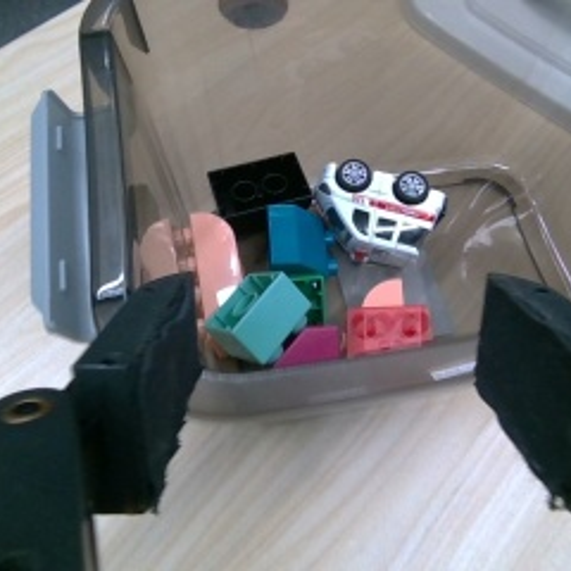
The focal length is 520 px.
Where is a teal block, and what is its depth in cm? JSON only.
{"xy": [262, 315], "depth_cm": 19.5}
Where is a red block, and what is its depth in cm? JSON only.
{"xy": [384, 327], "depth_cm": 22.6}
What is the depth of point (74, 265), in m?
0.16
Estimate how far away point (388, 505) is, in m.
0.23
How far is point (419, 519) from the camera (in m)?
0.23
